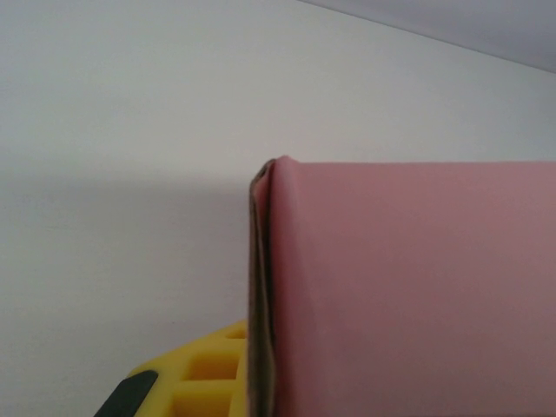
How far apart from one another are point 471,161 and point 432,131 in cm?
4.9

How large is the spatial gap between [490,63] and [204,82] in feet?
1.532

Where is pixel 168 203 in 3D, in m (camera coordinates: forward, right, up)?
(0.209, -0.065, 0.003)

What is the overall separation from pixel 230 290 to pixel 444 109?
335mm

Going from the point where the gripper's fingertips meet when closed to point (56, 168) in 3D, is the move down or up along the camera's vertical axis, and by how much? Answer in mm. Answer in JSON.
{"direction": "up", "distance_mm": 58}

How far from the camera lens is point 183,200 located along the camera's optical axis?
0.213 meters

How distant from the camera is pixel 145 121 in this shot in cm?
24.0

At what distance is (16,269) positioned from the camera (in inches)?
6.40

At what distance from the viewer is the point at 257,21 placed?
371mm

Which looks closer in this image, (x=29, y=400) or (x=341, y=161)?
(x=29, y=400)

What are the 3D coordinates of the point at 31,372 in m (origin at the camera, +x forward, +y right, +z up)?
(0.143, -0.103, -0.069)

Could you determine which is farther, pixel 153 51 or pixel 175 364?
pixel 153 51

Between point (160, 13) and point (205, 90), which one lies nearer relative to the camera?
point (205, 90)

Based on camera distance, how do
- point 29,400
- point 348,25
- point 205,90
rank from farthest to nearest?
1. point 348,25
2. point 205,90
3. point 29,400

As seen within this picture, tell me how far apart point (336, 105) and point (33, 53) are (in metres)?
0.248

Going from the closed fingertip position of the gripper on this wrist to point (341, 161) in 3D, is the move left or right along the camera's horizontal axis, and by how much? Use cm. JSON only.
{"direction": "right", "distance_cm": 5.3}

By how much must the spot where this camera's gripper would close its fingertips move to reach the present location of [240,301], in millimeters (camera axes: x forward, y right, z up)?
(95, -21, -16)

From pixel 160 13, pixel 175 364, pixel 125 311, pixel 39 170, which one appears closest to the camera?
pixel 175 364

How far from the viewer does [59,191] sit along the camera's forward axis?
191mm

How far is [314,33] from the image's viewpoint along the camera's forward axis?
1.292 feet

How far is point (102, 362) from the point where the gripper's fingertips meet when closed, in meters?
0.105

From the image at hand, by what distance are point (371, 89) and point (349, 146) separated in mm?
107

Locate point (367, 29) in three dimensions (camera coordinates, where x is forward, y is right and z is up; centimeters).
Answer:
(44.7, 12.2, 23.7)

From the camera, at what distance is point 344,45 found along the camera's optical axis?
401 millimetres

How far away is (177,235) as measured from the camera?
0.199 m

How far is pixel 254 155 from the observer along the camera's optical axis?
25.4cm

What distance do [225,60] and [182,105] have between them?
0.080 meters
